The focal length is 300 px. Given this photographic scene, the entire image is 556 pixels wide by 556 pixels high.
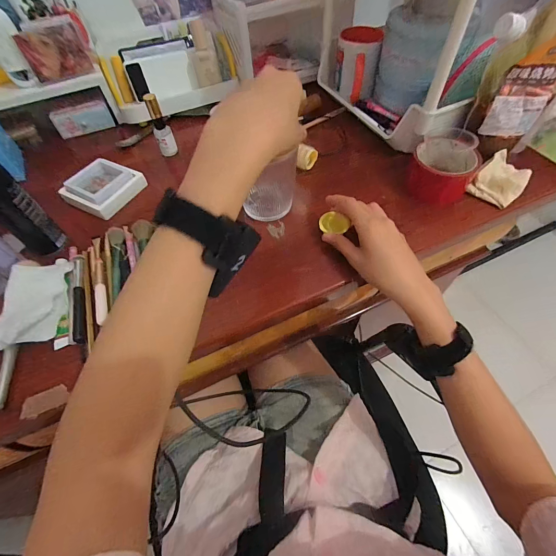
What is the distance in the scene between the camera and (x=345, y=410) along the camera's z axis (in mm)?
460

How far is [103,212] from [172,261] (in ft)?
1.00

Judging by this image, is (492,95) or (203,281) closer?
(203,281)

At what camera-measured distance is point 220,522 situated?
0.37 m

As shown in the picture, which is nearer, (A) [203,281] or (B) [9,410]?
(A) [203,281]

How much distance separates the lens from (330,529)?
313 mm

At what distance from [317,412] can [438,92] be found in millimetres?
482

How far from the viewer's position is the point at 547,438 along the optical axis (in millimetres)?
1047

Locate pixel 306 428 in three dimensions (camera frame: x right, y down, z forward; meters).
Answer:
(0.044, 0.226, 0.451)

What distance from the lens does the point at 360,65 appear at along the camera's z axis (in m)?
0.51

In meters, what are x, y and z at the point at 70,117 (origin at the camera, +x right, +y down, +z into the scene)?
(-0.367, -0.284, 0.529)

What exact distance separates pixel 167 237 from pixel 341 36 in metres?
0.55

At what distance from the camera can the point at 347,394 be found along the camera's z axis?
52.2 cm

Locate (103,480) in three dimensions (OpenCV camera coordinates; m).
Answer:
(-0.097, 0.112, 0.166)

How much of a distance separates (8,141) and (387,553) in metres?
0.74

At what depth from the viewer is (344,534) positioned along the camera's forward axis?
0.31 m

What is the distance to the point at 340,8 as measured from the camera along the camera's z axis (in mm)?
537

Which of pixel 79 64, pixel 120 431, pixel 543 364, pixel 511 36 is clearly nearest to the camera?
pixel 120 431

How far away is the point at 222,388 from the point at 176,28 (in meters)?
0.69

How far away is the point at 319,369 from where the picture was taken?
53.8cm

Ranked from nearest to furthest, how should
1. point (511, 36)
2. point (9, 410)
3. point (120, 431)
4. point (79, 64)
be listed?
point (120, 431) → point (9, 410) → point (511, 36) → point (79, 64)

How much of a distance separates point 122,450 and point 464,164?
0.52 metres

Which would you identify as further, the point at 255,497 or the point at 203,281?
the point at 255,497
